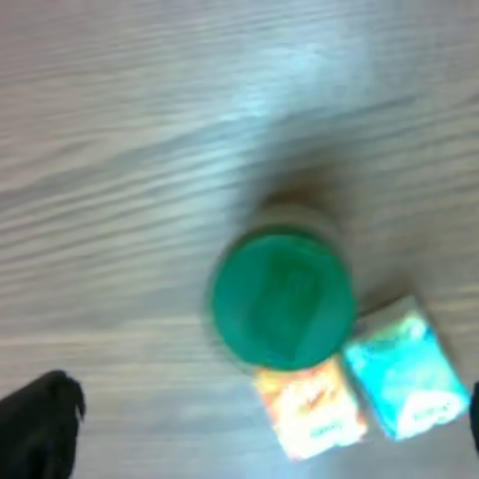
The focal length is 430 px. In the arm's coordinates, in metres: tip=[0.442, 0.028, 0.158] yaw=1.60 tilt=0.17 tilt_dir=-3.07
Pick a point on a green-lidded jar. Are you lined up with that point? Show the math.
Green-lidded jar: pixel (281, 305)
Going straight down, the gripper lands at: (287, 269)
Gap right in the picture ≈ -0.002 m
Gap up in the picture ≈ -0.016 m
Picture right, in the arm's axes = (cos(yaw), sin(yaw)) = (cos(1.60), sin(1.60)) = (-0.029, 1.000)
Picture up, in the arm's axes = (-sin(yaw), cos(yaw)) = (-1.000, -0.029)
Move = gap right × picture right + gap up × picture up = -0.002 × (-0.029, 1.000) + (-0.016) × (-1.000, -0.029) = (0.016, -0.002) m
New position = tip + move = (0.442, 0.028) + (0.016, -0.002) = (0.458, 0.026) m
Distance to move = √(0.016² + (-0.002)²) = 0.016 m
Lined up (within 0.02 m)? 0.016 < 0.02, so yes
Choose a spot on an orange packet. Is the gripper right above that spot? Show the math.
Orange packet: pixel (308, 397)
Going straight down, the gripper lands at: (287, 269)
Gap right in the picture ≈ 0.012 m
Gap up in the picture ≈ -0.097 m
Picture right, in the arm's axes = (cos(yaw), sin(yaw)) = (cos(1.60), sin(1.60)) = (-0.029, 1.000)
Picture up, in the arm's axes = (-sin(yaw), cos(yaw)) = (-1.000, -0.029)
Move = gap right × picture right + gap up × picture up = 0.012 × (-0.029, 1.000) + (-0.097) × (-1.000, -0.029) = (0.097, 0.015) m
New position = tip + move = (0.442, 0.028) + (0.097, 0.015) = (0.539, 0.043) m
Distance to move = √(0.097² + 0.015²) = 0.098 m
Lined up (within 0.02 m)? 0.098 ≥ 0.02, so no
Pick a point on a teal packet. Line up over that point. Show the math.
Teal packet: pixel (397, 359)
Going straight down, the gripper lands at: (287, 269)
Gap right in the picture ≈ 0.062 m
Gap up in the picture ≈ -0.071 m
Picture right, in the arm's axes = (cos(yaw), sin(yaw)) = (cos(1.60), sin(1.60)) = (-0.029, 1.000)
Picture up, in the arm's axes = (-sin(yaw), cos(yaw)) = (-1.000, -0.029)
Move = gap right × picture right + gap up × picture up = 0.062 × (-0.029, 1.000) + (-0.071) × (-1.000, -0.029) = (0.069, 0.064) m
New position = tip + move = (0.442, 0.028) + (0.069, 0.064) = (0.511, 0.092) m
Distance to move = √(0.069² + 0.064²) = 0.094 m
Lined up before moving (within 0.02 m)? 0.094 ≥ 0.02, so no
